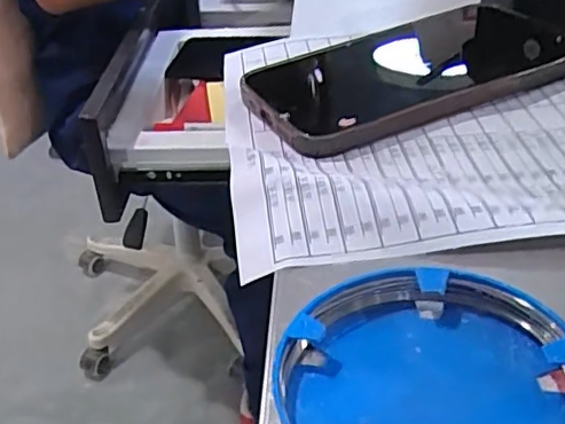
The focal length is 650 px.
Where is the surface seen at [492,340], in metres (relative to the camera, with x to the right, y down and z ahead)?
(0.060, 0.037, 0.195)

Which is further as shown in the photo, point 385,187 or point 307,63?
point 307,63

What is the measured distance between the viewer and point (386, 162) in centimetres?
28.8

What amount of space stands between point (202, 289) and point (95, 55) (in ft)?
1.999

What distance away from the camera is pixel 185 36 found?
30.03 inches

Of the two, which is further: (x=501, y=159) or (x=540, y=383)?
(x=501, y=159)

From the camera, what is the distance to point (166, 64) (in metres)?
0.714

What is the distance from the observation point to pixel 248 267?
0.779 feet

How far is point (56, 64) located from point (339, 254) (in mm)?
780

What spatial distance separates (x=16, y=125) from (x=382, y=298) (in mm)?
952

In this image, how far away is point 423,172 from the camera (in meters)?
0.278

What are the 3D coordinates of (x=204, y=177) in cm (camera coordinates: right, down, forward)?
(-7.0, -3.1, 58.0)

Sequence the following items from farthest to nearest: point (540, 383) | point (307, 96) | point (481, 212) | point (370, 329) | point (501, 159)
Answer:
point (307, 96), point (501, 159), point (481, 212), point (370, 329), point (540, 383)

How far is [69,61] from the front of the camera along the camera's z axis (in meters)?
0.885

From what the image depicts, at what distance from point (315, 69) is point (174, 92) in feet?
1.223

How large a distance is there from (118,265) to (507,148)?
1.254 metres

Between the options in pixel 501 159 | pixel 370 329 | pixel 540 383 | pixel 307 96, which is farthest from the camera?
pixel 307 96

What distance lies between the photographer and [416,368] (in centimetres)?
19.0

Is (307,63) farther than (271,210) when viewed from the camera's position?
Yes

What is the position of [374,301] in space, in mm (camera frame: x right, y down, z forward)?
(28, 28, 210)

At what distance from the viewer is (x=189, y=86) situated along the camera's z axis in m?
0.690

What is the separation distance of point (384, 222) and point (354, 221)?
0.011 metres

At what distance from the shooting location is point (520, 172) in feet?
0.925
